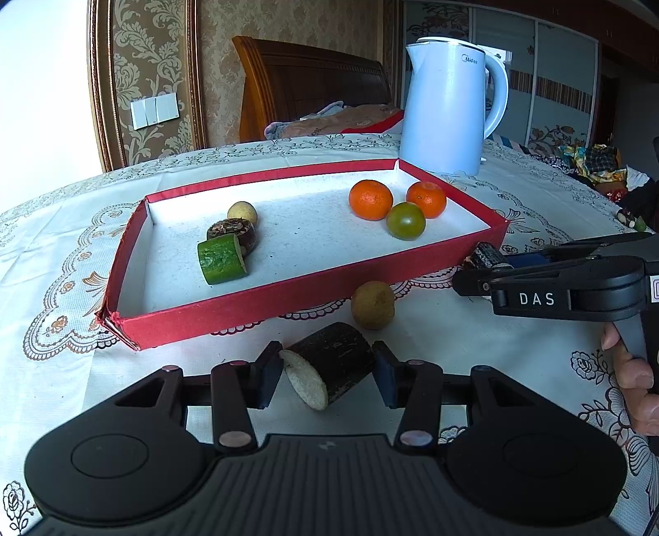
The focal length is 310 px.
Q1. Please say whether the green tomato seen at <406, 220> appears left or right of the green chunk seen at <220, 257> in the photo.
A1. right

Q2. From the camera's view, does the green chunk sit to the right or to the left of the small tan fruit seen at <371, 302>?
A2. left

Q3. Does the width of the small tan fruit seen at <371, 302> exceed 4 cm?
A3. no

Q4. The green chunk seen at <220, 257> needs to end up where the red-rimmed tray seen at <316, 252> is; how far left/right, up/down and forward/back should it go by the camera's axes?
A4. right 6.3 cm; up 0.7 cm; forward 5.4 cm

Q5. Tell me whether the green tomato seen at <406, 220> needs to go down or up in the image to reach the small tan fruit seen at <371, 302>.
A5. down

